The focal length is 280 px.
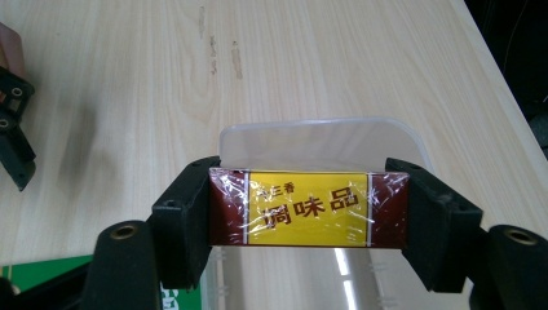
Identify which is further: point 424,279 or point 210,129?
point 210,129

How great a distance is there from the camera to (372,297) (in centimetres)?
22.5

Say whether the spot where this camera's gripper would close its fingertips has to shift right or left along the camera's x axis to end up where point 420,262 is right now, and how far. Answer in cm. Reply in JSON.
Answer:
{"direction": "right", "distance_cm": 3.2}

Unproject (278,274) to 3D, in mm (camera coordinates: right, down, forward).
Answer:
(4, 95, 223)

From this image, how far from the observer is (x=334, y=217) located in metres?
0.08

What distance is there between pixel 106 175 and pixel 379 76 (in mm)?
289

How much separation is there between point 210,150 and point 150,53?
125 mm

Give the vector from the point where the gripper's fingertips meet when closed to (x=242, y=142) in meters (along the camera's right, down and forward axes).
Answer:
(-0.029, -0.014, 0.065)

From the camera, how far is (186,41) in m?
0.30

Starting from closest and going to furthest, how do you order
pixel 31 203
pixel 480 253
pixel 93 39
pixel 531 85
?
pixel 480 253, pixel 31 203, pixel 93 39, pixel 531 85

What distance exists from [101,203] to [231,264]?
0.12 meters

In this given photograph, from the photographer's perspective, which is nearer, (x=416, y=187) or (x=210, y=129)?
(x=416, y=187)

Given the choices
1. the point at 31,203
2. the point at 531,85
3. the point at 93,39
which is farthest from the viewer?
the point at 531,85

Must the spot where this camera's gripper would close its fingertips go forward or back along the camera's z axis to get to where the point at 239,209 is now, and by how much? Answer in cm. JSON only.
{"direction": "back", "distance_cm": 2.9}

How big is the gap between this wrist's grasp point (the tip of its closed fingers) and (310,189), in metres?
0.03

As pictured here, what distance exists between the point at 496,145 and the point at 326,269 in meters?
0.23

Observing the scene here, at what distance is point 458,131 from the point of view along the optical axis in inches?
11.69

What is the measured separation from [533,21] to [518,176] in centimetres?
110.0

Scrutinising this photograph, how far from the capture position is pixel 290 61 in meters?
0.31

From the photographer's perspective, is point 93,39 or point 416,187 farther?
point 93,39

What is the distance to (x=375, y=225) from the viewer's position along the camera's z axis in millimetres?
83

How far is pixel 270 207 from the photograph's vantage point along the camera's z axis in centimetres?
8.2

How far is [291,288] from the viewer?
220 mm

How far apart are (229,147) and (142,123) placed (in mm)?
123

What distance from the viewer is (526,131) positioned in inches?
12.11

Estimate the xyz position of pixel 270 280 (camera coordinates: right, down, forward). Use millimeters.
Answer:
(-2, 99, 221)

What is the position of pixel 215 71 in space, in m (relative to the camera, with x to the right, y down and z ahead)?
(-0.060, -0.086, 0.288)
